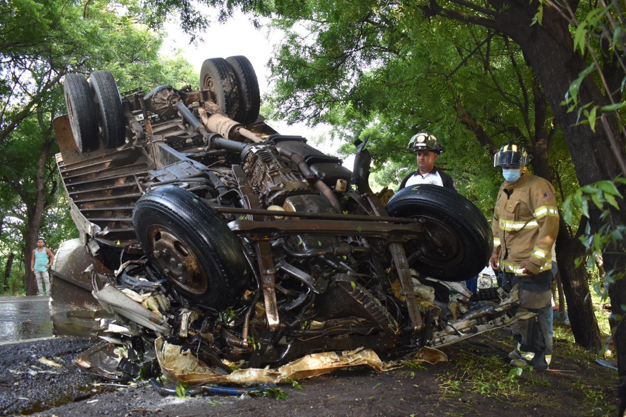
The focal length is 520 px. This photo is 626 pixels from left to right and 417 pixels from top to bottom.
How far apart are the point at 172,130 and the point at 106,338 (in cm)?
402

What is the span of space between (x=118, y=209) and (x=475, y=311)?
14.3 feet

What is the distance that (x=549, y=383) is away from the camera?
156 inches

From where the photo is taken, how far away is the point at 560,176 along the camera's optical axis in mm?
7723

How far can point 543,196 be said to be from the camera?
182 inches

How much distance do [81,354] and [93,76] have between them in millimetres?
4923

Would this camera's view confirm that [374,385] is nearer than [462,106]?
Yes

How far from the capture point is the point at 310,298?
398 centimetres

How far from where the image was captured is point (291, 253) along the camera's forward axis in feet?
13.6

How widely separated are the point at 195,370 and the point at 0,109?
14.8 m

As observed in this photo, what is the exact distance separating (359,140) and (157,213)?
2.08 metres

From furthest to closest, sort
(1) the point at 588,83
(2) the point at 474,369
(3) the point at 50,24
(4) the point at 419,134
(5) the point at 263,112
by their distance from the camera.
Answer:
1. (5) the point at 263,112
2. (3) the point at 50,24
3. (4) the point at 419,134
4. (2) the point at 474,369
5. (1) the point at 588,83

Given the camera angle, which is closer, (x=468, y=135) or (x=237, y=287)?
(x=237, y=287)

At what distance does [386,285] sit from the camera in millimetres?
4480

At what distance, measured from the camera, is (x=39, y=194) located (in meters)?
15.9

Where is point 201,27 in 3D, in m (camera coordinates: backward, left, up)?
(-6.50, 1.39, 2.26)

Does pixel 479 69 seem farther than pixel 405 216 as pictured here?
Yes

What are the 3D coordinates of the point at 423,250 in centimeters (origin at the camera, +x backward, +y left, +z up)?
(-483, -102, -39)

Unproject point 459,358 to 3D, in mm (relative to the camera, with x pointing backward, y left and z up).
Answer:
(-4703, -1325, -1347)

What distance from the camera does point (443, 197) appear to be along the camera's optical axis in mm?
4613

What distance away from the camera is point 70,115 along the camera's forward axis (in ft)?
27.2

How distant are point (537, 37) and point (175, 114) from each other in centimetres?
607

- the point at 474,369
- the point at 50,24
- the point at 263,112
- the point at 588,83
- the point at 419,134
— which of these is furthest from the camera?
the point at 263,112
